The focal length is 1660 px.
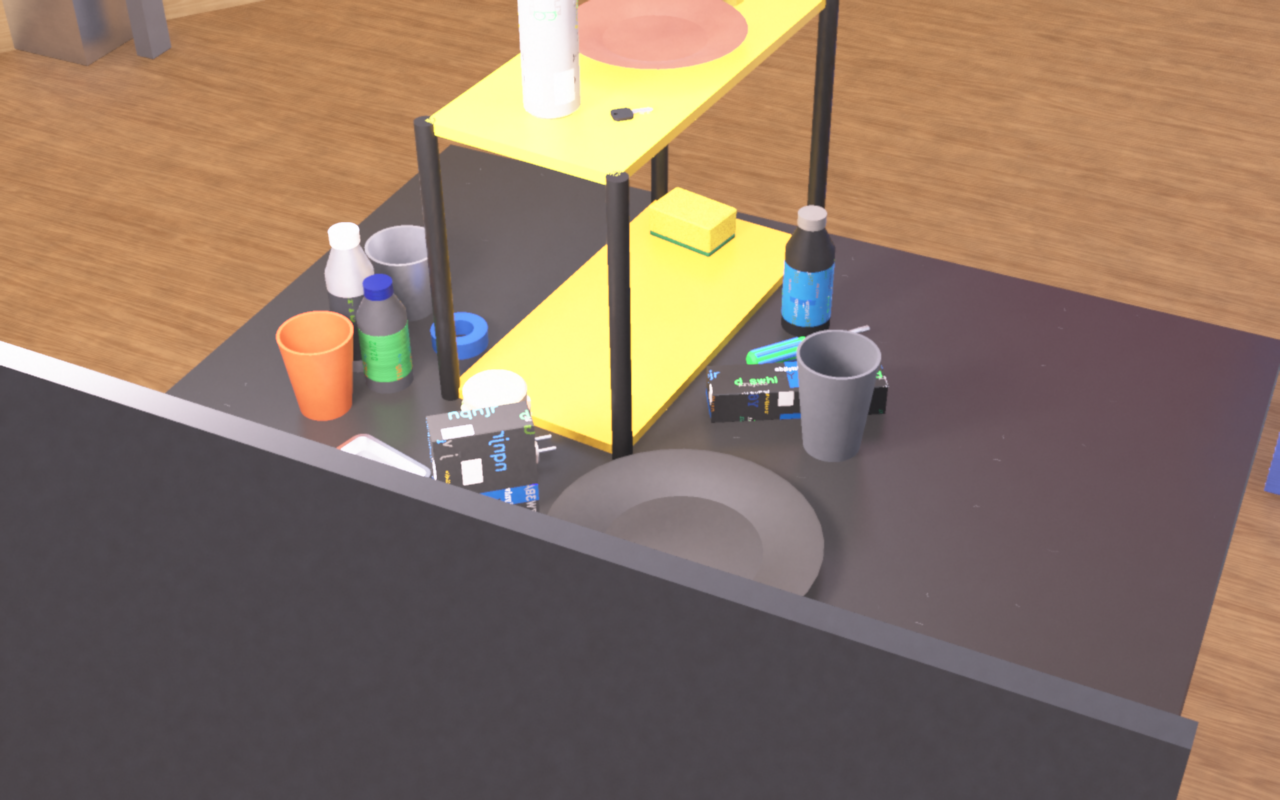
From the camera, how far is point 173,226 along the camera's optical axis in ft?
11.345

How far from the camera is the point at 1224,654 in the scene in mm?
2474

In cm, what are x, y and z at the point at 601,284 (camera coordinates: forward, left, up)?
(186.6, 4.3, 13.0)

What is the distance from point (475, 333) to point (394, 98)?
7.388ft

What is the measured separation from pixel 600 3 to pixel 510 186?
406 mm

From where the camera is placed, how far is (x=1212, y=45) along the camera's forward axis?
13.412ft

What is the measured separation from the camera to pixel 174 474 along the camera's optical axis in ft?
3.545

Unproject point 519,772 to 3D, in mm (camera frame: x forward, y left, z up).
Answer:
(1100, 80, -247)

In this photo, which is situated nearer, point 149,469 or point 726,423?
point 149,469

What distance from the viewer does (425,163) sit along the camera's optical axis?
154.7 cm

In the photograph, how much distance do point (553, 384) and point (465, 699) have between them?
673 millimetres

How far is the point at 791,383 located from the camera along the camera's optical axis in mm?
1676

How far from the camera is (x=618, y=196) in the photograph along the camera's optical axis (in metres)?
1.449

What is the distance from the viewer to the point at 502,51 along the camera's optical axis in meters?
4.094

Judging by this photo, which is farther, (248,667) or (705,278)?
(705,278)

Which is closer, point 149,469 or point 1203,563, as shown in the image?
point 149,469

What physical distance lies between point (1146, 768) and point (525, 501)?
70.4 cm
